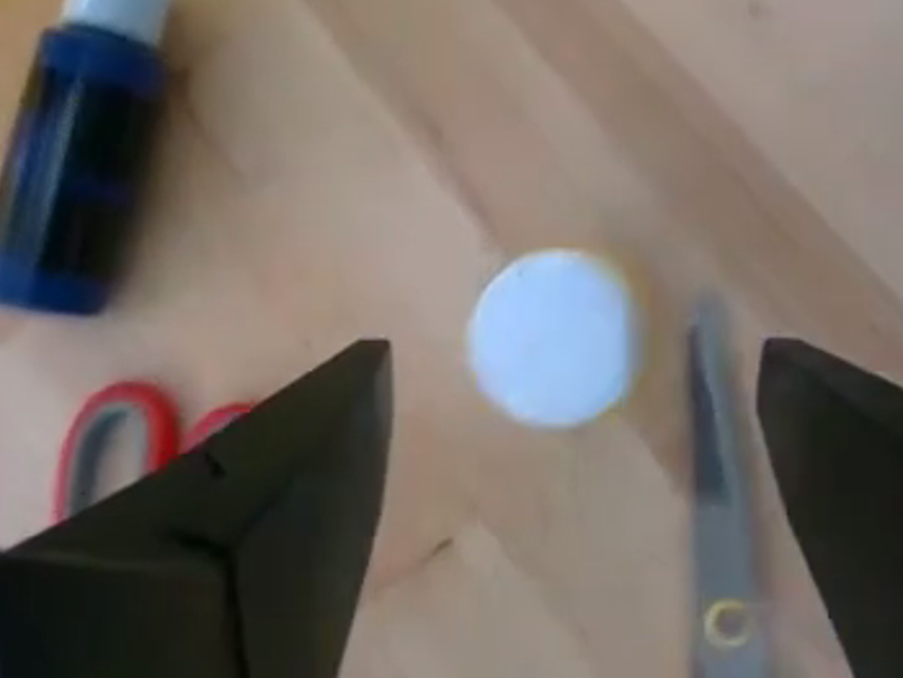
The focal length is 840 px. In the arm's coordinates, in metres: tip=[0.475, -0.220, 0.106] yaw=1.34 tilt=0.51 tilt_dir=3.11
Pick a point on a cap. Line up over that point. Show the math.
Cap: at (117, 1)
Where the gripper would land: (586, 367)
Gap right in the picture ≈ -0.124 m
Gap up in the picture ≈ 0.096 m
Picture right, in the arm's axes = (cos(yaw), sin(yaw)) = (cos(1.34), sin(1.34)) = (0.229, 0.973)
Picture up, in the arm's axes = (-sin(yaw), cos(yaw)) = (-0.973, 0.229)
Move = gap right × picture right + gap up × picture up = -0.124 × (0.229, 0.973) + 0.096 × (-0.973, 0.229) = (-0.122, -0.099) m
Goal = tip + move = (0.475, -0.220) + (-0.122, -0.099) = (0.353, -0.319) m
Length of the move = √((-0.122)² + (-0.099)²) = 0.157 m
Lined up before moving (within 0.02 m)? 0.157 ≥ 0.02, so no
